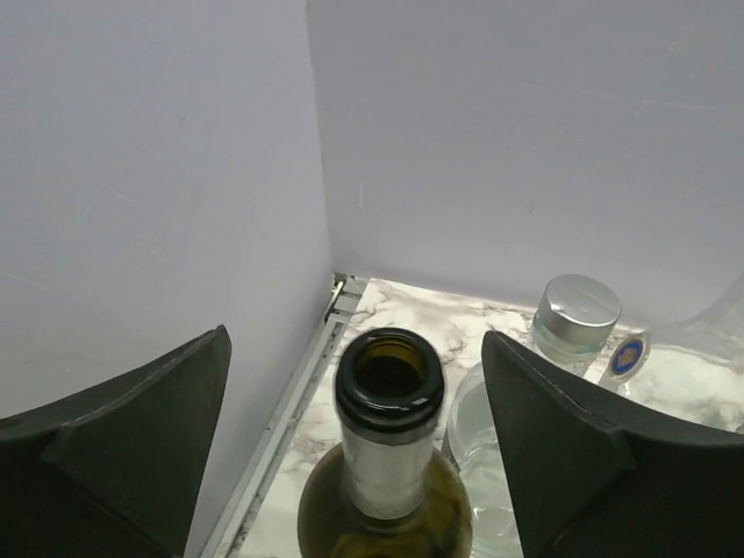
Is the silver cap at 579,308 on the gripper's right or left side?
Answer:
right
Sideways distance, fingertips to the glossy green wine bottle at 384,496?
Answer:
0.9 centimeters right
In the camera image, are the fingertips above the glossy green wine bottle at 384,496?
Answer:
yes
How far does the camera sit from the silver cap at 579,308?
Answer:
about 19.7 centimeters
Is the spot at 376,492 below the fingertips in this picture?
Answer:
yes
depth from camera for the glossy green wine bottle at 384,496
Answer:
about 13.8 centimeters
